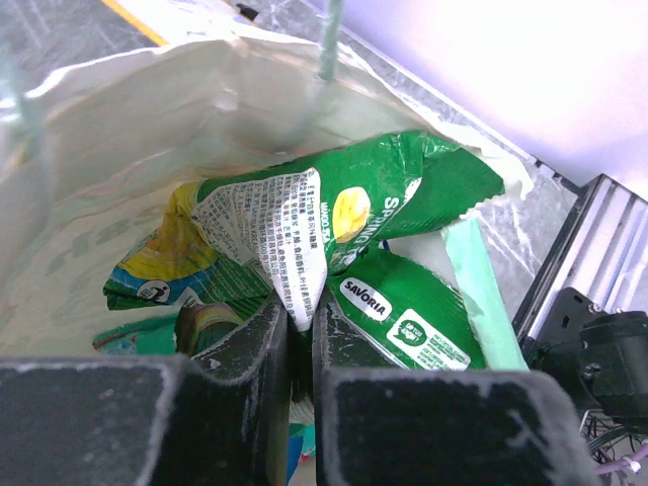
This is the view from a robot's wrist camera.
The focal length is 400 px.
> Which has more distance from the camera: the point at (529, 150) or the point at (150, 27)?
The point at (529, 150).
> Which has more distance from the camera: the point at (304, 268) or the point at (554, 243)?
The point at (554, 243).
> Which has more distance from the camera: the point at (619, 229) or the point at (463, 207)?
The point at (619, 229).
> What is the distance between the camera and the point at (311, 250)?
0.112 m.
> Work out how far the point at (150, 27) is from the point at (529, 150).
0.490 m.
